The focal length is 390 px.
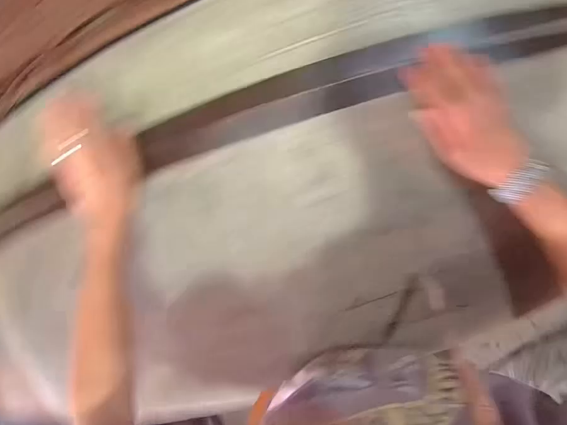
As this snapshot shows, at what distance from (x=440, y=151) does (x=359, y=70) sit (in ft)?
0.445

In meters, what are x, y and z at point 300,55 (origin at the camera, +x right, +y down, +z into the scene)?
(0.015, -0.184, 0.431)

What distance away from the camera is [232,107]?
1.501 feet

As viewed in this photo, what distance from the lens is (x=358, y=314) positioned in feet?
1.673

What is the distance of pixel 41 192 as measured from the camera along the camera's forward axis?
47.7 cm

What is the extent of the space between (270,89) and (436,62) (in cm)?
19.8

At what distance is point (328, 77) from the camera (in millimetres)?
441

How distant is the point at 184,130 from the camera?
18.37 inches

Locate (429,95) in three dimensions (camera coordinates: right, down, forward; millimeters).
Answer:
(159, -129, 392)

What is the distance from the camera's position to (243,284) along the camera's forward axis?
0.512m

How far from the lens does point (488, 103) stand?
0.381 metres

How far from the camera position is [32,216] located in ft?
1.586

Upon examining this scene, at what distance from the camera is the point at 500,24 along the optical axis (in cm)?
38.3

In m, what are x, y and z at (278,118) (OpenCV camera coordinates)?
(-0.008, -0.113, 0.458)
